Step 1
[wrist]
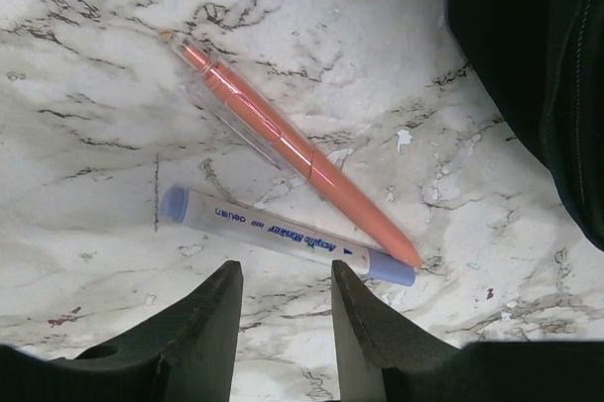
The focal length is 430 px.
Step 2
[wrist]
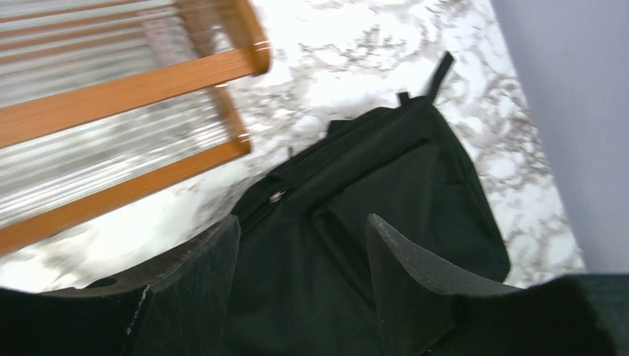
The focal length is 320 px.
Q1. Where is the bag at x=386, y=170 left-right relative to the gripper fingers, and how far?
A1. 8.1 cm to the right

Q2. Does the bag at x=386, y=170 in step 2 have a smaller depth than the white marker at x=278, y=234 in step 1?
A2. No

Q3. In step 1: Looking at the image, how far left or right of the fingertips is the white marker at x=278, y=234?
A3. 0.3 cm to the left

